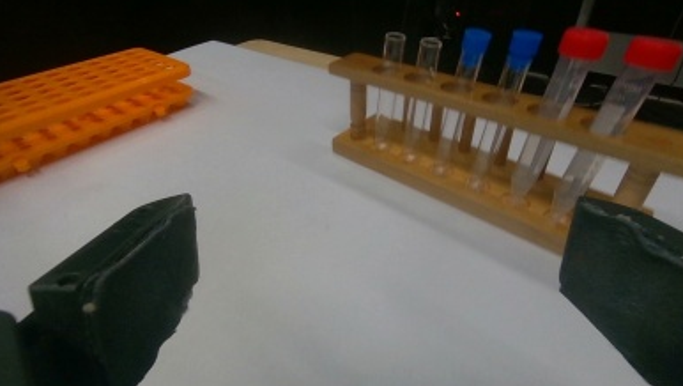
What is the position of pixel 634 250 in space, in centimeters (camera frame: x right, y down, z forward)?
(5.5, 1.1, 7.2)

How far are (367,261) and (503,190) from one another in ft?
0.384

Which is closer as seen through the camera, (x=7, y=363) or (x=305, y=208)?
(x=7, y=363)

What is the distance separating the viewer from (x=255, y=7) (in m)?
1.546

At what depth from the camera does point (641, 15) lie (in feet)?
4.862

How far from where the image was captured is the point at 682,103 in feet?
5.651

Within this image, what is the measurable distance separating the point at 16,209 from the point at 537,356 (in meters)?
0.390

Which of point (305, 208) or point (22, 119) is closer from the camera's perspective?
point (305, 208)

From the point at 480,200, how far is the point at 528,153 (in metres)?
0.048

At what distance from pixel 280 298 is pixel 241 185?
12.7 cm

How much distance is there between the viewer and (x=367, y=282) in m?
0.241

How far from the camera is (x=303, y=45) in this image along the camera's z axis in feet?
5.528

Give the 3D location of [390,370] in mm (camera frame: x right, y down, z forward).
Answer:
(25, 90, 196)

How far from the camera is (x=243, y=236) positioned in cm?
27.7

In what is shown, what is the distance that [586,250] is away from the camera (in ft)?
0.267

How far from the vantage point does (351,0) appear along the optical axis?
1.523m

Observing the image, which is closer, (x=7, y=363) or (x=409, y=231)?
(x=7, y=363)
